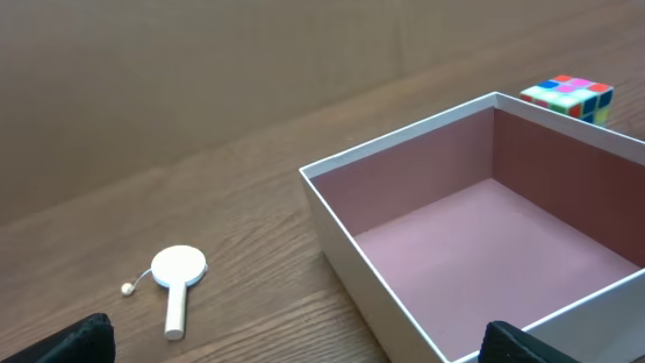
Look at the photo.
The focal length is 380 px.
Ranking the objects by how close they appear to the image's bottom edge, closest first, does the white paddle rank above the colour cube located at <568, 97>? Yes
Would panning the wrist camera slightly right bring the white paddle nearer the image centre? No
If I tell you to grab whichever is farther left in the image, which do you take, the colour cube located at <568, 97> or the white paddle? The white paddle
If you slide a sheet of paper down over the printed photo from its top edge, which of the white paddle or the colour cube located at <568, 97> gets hidden first? The colour cube
